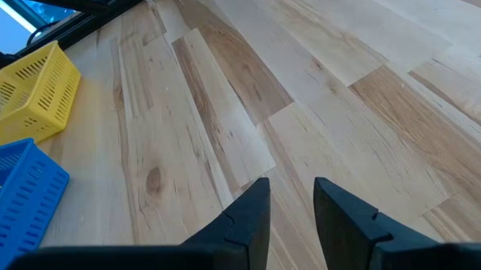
- If I wanted my jaws lined up with the yellow basket located at (38,80), how far would I slide sideways?
- Best guess: 31.1 cm left.
- Should you shift left or right to be lined up with the blue basket located at (33,180)?
- I'd say left.
- how far away is the yellow basket located at (38,80) from the camera in this shot
- It's about 35.1 cm away.
- Tell me the up/down offset of the yellow basket located at (38,80) relative to the end effector's line of sight in the wrist image.
- The yellow basket located at (38,80) is 0.8 cm up.
